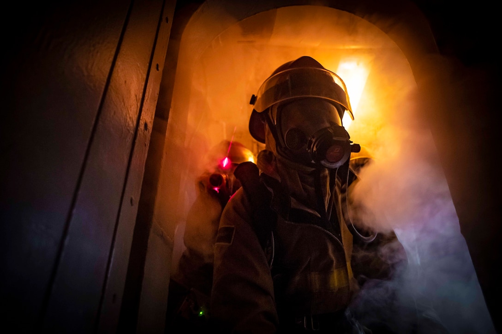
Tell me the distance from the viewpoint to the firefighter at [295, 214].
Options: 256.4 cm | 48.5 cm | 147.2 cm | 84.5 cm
84.5 cm
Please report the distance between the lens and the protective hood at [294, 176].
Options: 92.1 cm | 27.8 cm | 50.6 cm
92.1 cm
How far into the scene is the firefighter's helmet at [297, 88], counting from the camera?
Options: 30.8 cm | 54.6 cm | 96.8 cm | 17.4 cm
96.8 cm
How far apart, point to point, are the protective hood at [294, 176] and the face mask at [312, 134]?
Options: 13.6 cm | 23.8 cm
13.6 cm
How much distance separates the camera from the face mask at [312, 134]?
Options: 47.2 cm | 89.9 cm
89.9 cm
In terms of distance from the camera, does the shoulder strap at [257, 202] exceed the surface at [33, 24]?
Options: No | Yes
Yes
